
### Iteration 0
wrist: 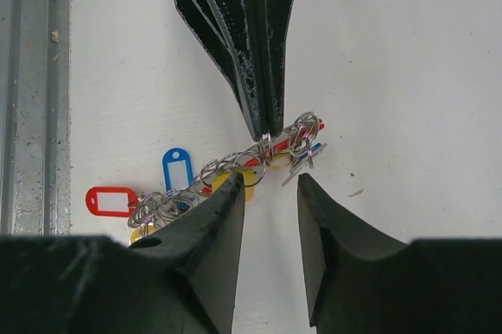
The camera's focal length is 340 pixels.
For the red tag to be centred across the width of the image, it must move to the right.
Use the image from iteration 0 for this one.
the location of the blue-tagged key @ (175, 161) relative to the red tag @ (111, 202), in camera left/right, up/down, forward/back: 45 mm to the right, 30 mm up and 18 mm forward

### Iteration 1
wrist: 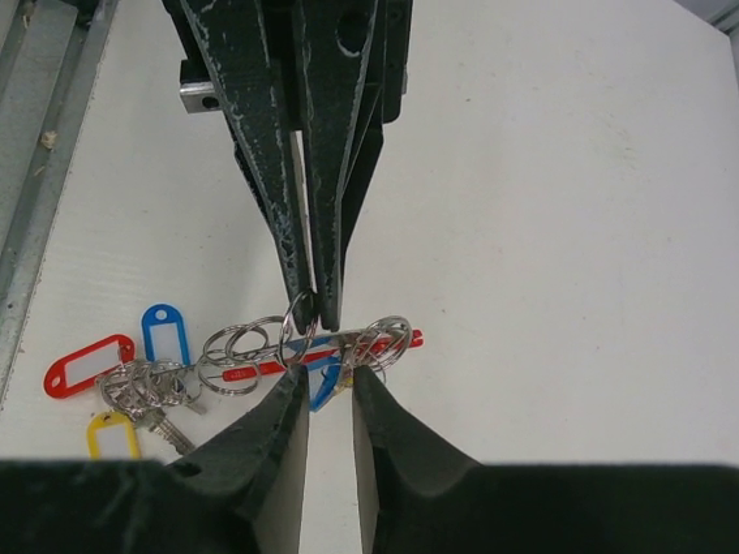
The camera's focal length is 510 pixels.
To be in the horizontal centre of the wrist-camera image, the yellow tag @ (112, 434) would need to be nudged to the right.
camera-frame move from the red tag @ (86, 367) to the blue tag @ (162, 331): 33 mm to the right, 18 mm up and 20 mm forward
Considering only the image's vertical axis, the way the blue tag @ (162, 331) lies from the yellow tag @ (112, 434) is up.
